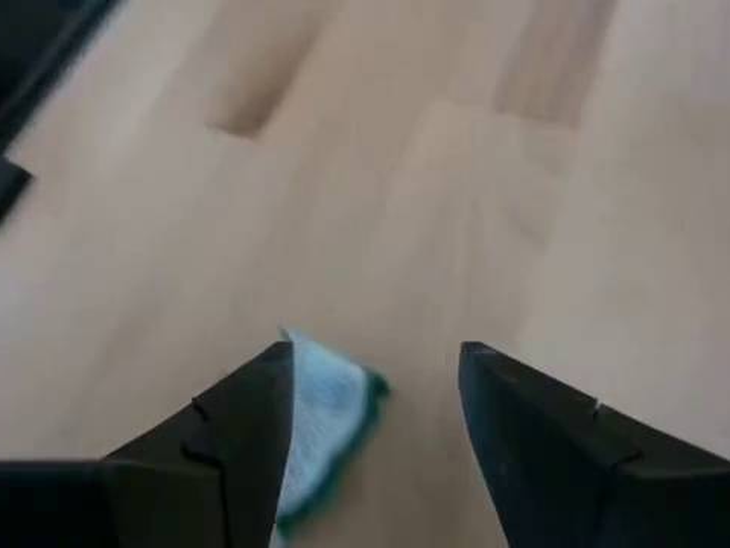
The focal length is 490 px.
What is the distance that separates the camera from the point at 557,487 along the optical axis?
0.232 feet

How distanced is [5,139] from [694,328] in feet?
0.792

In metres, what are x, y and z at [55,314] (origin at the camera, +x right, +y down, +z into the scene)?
(-0.099, 0.013, 0.148)

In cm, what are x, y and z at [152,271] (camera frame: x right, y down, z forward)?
(-6.7, -0.1, 15.1)

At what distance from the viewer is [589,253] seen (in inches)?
5.42

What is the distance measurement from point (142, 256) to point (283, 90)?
77 mm

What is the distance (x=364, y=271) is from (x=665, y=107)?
0.340 ft

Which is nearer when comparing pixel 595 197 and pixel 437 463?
pixel 437 463

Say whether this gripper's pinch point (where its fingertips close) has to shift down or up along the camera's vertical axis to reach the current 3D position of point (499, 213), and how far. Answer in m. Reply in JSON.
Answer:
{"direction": "up", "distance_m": 0.037}

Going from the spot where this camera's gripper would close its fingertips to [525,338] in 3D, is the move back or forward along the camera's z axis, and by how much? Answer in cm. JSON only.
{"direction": "forward", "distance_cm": 2.0}

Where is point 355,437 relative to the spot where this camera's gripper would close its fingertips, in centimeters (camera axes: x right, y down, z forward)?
(-0.5, 2.2, 1.4)

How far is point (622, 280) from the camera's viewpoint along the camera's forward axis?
0.133 m

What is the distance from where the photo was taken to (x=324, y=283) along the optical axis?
14.3cm

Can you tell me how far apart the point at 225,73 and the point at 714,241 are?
0.166 meters

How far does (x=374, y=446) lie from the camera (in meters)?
0.123

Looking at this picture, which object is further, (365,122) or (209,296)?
(365,122)

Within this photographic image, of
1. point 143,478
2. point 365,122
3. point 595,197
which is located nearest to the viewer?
point 143,478

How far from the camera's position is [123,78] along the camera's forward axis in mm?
190

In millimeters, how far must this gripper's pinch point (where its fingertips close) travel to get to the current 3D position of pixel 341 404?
22

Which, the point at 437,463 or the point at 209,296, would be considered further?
the point at 209,296

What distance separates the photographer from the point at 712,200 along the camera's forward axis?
14.0cm

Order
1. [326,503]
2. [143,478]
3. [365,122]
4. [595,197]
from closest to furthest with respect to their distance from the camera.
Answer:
[143,478], [326,503], [595,197], [365,122]

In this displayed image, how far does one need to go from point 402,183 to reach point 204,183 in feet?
0.218

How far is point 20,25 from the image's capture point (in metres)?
0.214

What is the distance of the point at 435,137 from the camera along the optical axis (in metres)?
0.159

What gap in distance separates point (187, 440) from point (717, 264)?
0.445 ft

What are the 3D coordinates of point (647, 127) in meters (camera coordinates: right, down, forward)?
(0.083, -0.044, 0.152)
